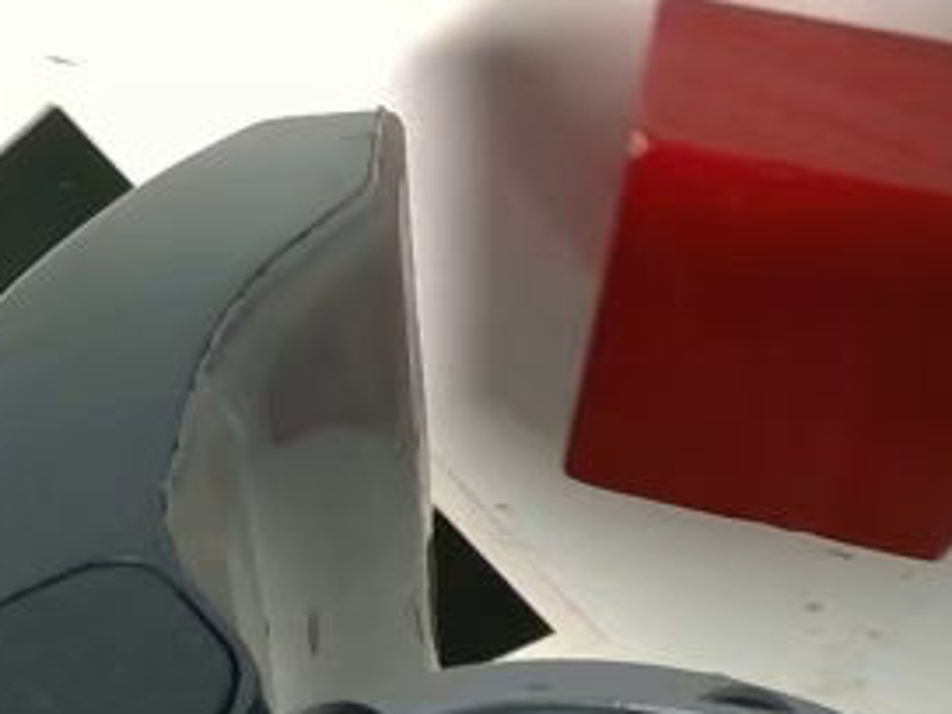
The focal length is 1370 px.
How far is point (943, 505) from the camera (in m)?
0.132
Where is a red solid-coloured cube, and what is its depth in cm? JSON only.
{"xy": [852, 232], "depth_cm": 12.1}
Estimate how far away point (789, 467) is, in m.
0.134
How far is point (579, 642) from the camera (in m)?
0.206
